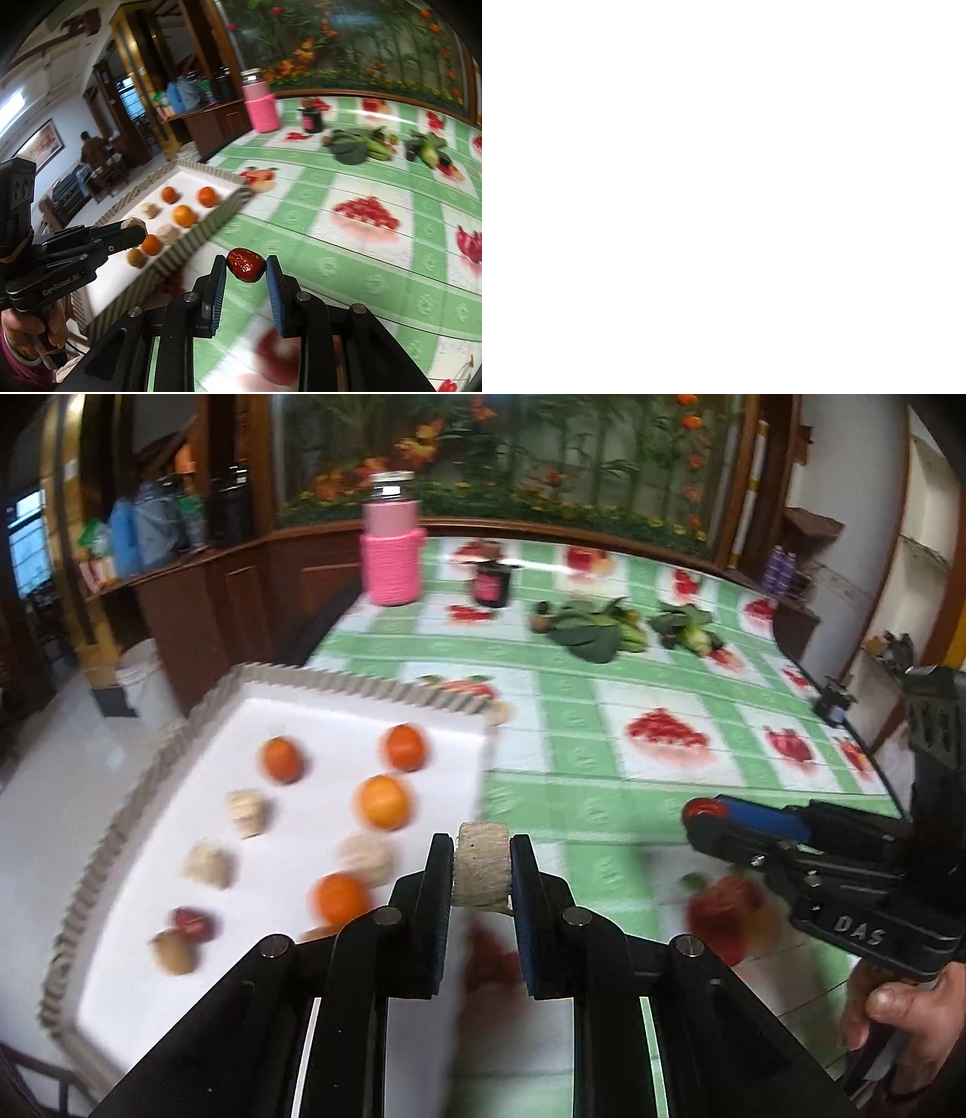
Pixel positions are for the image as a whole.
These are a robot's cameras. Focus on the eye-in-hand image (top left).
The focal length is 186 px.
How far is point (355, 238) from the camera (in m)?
0.185
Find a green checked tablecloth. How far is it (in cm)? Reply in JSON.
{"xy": [331, 241], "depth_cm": 19.4}
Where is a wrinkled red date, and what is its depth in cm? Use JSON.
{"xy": [245, 264], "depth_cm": 11.2}
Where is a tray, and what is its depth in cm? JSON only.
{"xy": [193, 178], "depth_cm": 37.4}
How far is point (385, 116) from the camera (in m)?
0.346
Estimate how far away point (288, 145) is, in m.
0.390
